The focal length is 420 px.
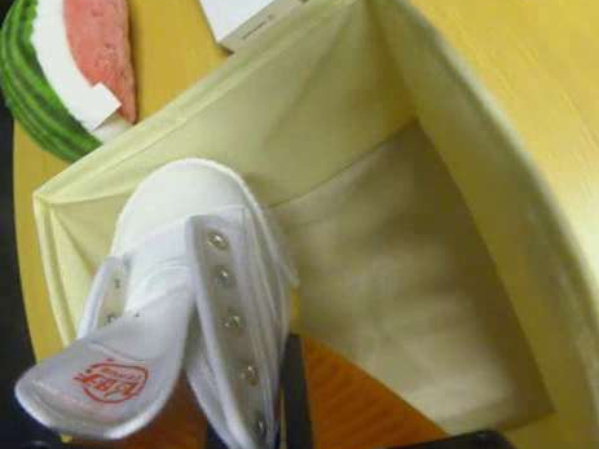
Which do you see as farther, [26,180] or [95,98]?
[26,180]

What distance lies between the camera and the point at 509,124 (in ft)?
0.374

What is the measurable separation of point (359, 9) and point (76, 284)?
193 mm

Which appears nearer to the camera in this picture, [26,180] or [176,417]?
[176,417]

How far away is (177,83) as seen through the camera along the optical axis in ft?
1.250

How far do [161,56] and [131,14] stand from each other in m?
0.107

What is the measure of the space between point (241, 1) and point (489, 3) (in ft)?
0.699

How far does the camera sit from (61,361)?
0.093 m

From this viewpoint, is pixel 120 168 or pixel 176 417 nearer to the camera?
pixel 176 417

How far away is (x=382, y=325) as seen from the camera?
0.965 feet

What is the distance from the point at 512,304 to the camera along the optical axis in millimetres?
249

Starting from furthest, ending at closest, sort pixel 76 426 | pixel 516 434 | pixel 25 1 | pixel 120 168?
pixel 25 1 → pixel 516 434 → pixel 120 168 → pixel 76 426

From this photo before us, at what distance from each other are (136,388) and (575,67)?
1.140ft

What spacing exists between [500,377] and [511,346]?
2.7 cm

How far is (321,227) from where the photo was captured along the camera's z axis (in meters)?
0.313

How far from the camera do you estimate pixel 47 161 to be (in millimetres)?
474

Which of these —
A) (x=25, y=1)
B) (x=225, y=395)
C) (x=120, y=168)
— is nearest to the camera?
(x=225, y=395)

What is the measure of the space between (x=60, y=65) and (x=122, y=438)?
13.97 inches

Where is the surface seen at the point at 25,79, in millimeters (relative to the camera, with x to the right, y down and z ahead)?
(-256, -150, 315)

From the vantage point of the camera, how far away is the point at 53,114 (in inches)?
12.95

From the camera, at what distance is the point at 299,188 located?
0.300 m

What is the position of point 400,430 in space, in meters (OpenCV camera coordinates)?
(0.025, 0.056, 0.088)

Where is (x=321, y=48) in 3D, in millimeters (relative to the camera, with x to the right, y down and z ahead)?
(11, -86, 167)
